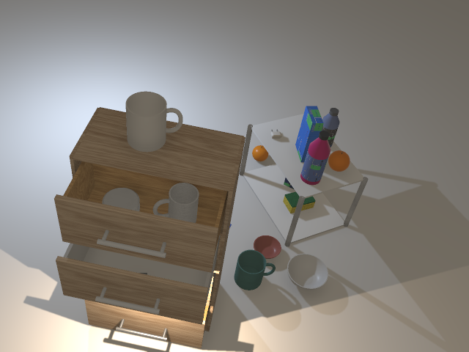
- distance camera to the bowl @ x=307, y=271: 5.7 feet
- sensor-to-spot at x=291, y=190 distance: 6.5 feet
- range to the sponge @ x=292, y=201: 6.2 feet
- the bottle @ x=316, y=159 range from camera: 5.3 feet
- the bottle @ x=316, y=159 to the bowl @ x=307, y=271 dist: 1.3 feet
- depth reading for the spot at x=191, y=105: 7.5 feet
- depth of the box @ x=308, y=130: 5.4 feet
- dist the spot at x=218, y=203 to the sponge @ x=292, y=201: 2.3 feet
